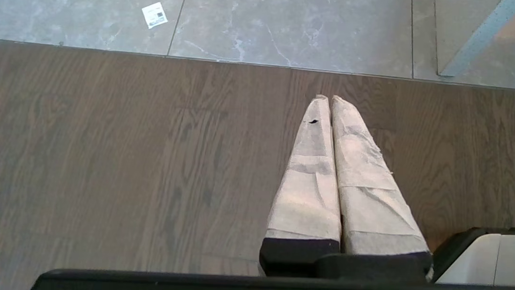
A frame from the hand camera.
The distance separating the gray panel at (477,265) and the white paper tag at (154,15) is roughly 35.7 inches.
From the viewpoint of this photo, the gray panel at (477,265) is 15.9 inches away.
